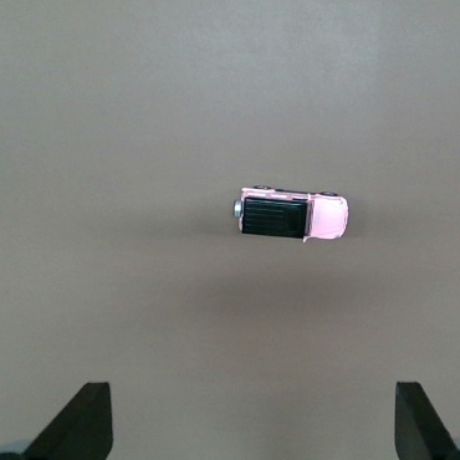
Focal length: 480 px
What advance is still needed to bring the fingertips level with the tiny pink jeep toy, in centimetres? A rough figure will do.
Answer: 37 cm
